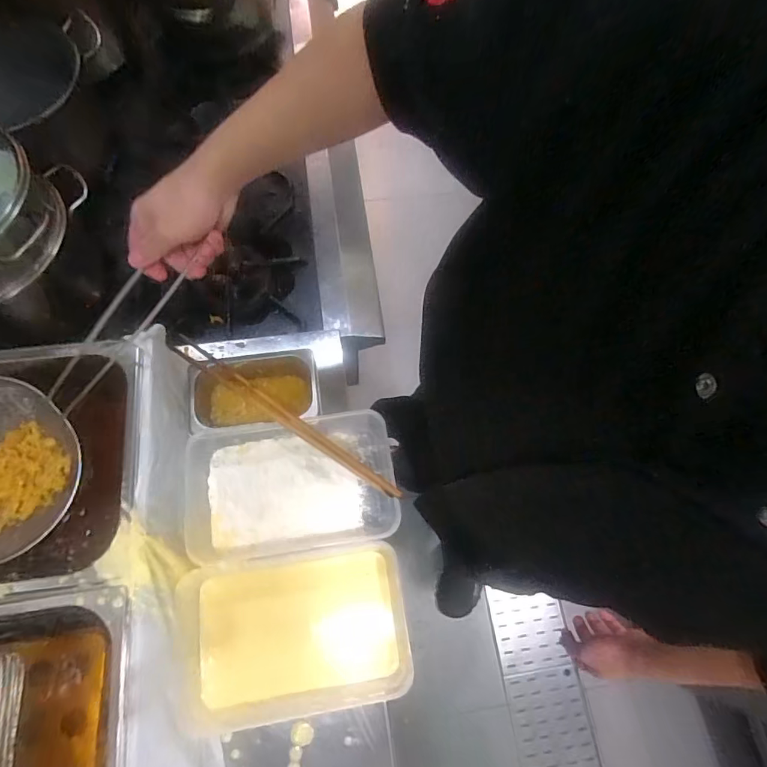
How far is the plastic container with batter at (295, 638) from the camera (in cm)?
53.4
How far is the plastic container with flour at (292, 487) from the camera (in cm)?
60.0
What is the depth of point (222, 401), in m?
0.61
